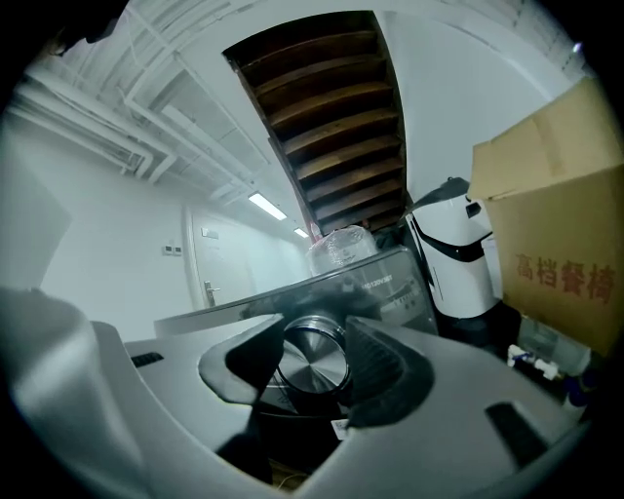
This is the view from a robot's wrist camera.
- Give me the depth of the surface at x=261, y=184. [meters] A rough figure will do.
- 2.37 m.
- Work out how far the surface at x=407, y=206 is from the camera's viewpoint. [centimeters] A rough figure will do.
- 174 cm.
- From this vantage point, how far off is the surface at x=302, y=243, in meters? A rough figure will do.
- 5.32 m.
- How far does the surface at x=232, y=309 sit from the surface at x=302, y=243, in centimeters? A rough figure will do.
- 519 cm.
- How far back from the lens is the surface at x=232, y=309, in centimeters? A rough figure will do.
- 14 cm.
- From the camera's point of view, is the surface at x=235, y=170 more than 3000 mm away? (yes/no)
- No.
